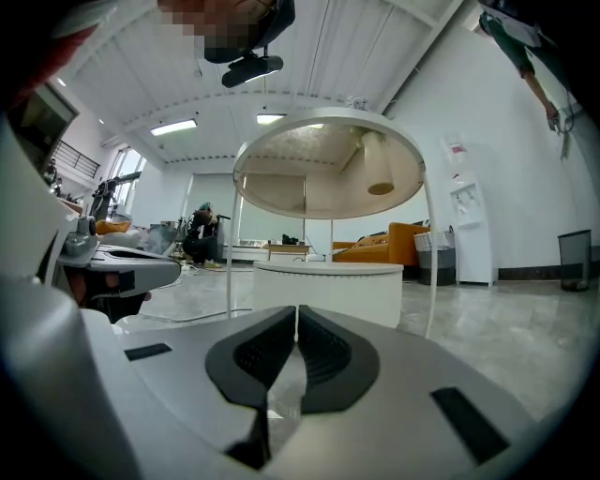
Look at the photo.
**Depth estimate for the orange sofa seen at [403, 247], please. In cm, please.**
110.4 centimeters

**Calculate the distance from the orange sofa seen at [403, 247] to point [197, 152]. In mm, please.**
5136 millimeters

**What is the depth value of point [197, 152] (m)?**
3.216 meters

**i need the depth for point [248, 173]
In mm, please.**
358 millimeters

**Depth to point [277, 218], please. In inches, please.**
147.7 inches

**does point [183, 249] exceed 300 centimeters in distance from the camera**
no

